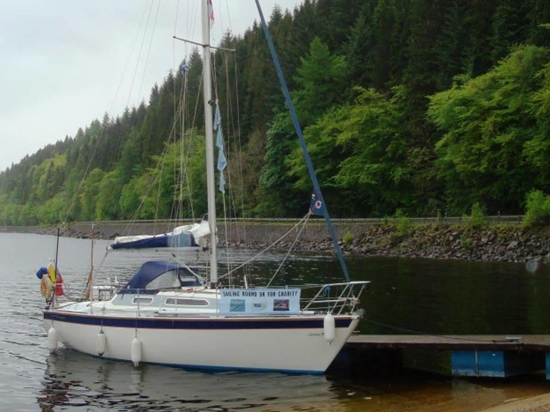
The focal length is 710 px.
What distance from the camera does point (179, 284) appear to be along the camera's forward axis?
83.7 feet

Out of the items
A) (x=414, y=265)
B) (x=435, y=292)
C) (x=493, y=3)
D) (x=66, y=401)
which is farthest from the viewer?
(x=493, y=3)

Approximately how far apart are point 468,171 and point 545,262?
1526 cm

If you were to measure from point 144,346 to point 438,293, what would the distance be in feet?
60.0

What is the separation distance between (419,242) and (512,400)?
150 ft

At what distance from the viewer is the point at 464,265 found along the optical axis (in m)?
51.3

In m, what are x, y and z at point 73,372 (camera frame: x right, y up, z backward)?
(-6.75, -5.59, -23.79)

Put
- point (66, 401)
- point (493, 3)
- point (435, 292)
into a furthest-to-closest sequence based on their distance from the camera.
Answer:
point (493, 3) → point (435, 292) → point (66, 401)

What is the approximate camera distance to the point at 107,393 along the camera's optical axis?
2116 cm

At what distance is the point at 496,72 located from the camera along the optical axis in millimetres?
64392

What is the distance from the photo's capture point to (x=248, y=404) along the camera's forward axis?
1929 cm

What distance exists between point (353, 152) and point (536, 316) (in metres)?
52.4

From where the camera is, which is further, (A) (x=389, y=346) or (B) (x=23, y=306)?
(B) (x=23, y=306)

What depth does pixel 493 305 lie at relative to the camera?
107ft

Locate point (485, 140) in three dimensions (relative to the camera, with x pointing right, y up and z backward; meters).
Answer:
(17.64, 5.57, -61.63)

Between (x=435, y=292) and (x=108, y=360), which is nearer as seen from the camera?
(x=108, y=360)

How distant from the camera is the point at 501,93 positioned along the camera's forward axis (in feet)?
201

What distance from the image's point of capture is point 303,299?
2904cm

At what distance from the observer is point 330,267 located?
52.6 metres

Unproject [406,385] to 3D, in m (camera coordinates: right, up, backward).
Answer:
(3.73, -5.12, -21.13)

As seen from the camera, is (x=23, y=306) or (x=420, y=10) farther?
(x=420, y=10)

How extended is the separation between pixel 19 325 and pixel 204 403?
678 inches

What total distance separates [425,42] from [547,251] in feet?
109
